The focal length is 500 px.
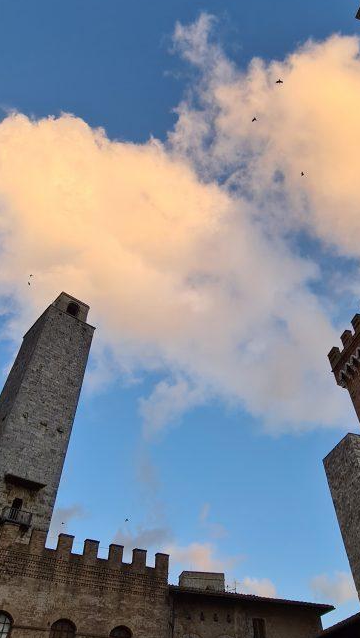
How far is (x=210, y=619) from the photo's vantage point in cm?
2107

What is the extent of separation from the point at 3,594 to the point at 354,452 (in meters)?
17.1

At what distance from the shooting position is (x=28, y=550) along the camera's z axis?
761 inches

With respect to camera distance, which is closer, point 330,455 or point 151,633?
point 151,633

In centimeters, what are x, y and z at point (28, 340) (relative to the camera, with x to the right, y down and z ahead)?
(-881, 124, 2949)

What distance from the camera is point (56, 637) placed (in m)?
18.2

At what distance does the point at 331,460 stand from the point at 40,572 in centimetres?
1589

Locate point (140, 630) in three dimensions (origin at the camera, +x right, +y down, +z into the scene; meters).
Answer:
(-1.50, 12.01, 19.57)

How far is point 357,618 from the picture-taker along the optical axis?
13.7m

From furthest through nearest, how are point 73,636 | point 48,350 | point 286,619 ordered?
point 48,350 → point 286,619 → point 73,636

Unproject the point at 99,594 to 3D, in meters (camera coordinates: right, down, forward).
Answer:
(-3.09, 10.66, 19.69)

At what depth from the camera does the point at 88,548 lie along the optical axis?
20.4m

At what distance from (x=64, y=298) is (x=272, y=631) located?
20.4 meters

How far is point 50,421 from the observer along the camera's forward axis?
24.4 m

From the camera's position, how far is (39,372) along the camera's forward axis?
84.8 feet

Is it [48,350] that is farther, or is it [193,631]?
[48,350]

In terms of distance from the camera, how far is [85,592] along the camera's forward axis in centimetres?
1948

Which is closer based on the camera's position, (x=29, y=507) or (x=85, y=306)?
(x=29, y=507)

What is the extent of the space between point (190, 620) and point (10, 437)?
10.9 meters

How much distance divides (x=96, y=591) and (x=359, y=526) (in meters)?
12.8

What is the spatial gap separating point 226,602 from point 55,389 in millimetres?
12709

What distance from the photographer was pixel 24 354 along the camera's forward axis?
28205 mm

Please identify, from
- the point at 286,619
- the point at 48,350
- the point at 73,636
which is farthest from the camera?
the point at 48,350
